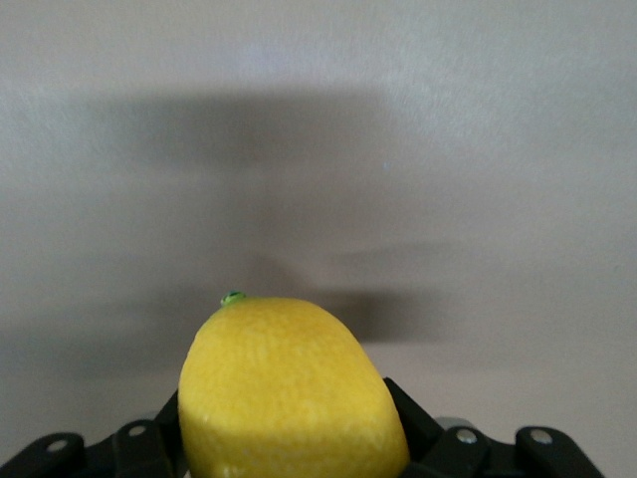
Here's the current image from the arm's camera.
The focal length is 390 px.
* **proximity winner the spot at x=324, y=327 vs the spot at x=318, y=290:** The spot at x=324, y=327.
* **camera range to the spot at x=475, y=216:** 183 mm.
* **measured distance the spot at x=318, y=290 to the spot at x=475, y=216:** 85 mm.
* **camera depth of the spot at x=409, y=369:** 212 mm.
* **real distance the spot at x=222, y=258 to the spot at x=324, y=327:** 88 mm.
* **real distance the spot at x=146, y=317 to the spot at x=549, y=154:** 216 mm.
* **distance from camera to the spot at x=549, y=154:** 173 mm.
